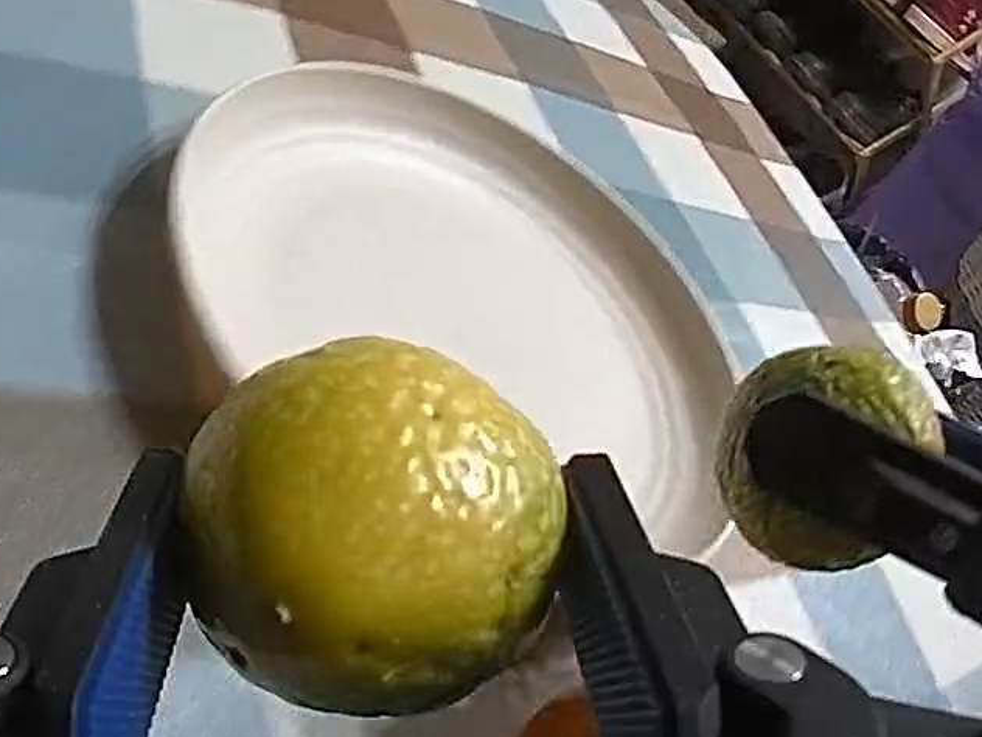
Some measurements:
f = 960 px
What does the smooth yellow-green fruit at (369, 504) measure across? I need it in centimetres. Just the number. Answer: 4.3
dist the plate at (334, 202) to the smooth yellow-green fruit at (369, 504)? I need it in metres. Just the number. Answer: 0.210
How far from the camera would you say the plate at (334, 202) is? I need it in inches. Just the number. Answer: 12.0
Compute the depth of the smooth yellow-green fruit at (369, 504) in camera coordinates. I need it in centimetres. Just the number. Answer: 9.8
